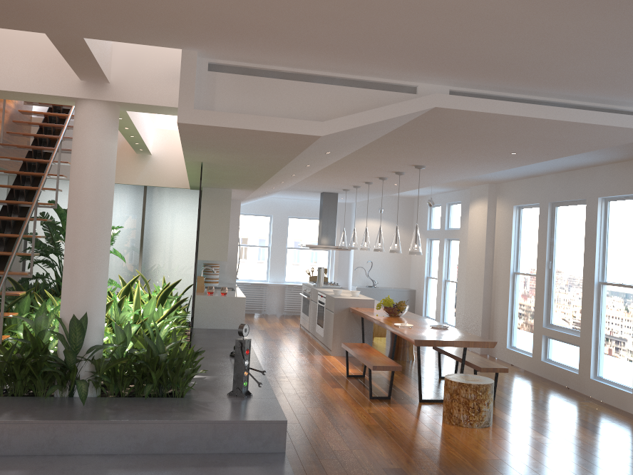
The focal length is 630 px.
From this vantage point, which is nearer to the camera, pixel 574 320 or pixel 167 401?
pixel 167 401

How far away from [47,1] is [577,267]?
6.78 m

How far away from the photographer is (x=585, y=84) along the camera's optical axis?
3.95m

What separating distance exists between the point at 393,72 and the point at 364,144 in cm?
169

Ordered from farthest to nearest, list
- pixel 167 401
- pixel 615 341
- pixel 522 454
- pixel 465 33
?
1. pixel 615 341
2. pixel 522 454
3. pixel 167 401
4. pixel 465 33

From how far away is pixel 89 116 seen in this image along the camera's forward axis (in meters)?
4.76

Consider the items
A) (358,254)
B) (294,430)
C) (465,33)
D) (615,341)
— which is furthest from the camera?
(358,254)

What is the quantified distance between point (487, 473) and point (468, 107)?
2.64m

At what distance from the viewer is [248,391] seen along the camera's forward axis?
5.05 metres

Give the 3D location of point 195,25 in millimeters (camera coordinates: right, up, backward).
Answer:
(-635, 1115, -3317)

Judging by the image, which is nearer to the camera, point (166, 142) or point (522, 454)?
point (522, 454)

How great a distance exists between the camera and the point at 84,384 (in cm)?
453

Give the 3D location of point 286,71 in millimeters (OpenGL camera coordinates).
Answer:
(-189, 1062, -4034)

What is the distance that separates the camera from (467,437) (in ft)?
18.0

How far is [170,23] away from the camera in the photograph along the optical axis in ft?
10.9

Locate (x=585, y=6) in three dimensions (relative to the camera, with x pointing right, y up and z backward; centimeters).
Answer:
(118, 101, -273)

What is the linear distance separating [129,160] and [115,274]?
5.30ft

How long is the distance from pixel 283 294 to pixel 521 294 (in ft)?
19.7

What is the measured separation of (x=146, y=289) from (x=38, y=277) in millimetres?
1801

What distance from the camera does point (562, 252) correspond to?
820 centimetres

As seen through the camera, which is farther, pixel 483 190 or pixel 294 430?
pixel 483 190

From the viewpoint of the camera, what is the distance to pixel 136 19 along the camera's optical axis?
3.29m

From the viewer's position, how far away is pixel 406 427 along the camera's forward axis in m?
5.68
